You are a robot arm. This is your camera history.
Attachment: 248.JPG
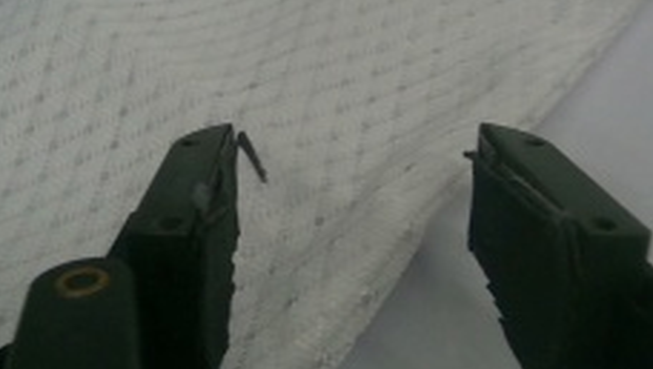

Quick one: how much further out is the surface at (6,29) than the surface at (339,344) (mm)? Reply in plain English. It's 38 mm farther away.
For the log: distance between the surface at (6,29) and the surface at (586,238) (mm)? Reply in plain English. Just about 136 mm.
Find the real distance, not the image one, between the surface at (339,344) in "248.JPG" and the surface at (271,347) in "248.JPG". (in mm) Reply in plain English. Just about 12 mm.
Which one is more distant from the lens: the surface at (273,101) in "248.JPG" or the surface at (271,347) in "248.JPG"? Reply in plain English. The surface at (273,101) in "248.JPG" is further away.
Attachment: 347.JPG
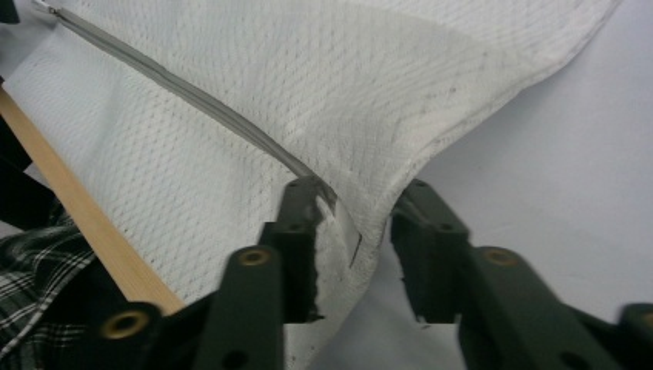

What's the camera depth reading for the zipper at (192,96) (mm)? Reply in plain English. I'd say 208 mm.
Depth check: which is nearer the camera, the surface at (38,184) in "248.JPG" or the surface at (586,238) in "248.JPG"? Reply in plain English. The surface at (586,238) in "248.JPG".
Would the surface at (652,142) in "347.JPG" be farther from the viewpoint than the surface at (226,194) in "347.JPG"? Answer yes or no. no
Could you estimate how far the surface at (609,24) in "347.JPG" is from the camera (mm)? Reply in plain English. It's 147 mm away.
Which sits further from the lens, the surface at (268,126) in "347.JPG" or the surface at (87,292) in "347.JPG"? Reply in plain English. My answer is the surface at (87,292) in "347.JPG".
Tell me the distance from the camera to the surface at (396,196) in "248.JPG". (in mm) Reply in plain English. Maybe 116 mm.
